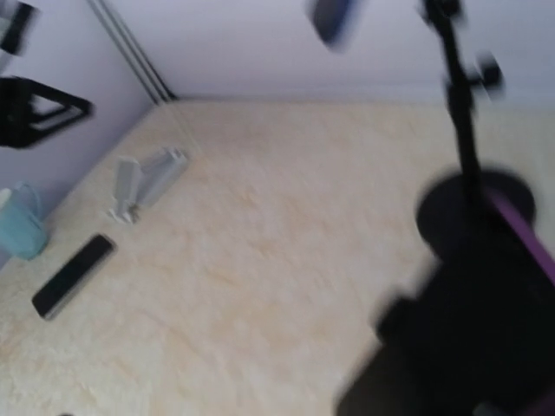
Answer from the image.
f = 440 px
Q1. the depth at point <39, 13> (millimetres)?
A1. 763 millimeters

Q2. the depth at point <351, 329> (millimetres)?
A2. 371 millimeters

Q3. the depth at point <373, 313> (millimetres)?
A3. 373 millimeters

Q4. the depth at point <307, 381> (millimetres)?
A4. 353 millimeters

Q5. the depth at point <29, 202> (millimetres)?
A5. 772 millimeters

Q6. the depth at point <345, 46> (millimetres)?
A6. 601 millimeters

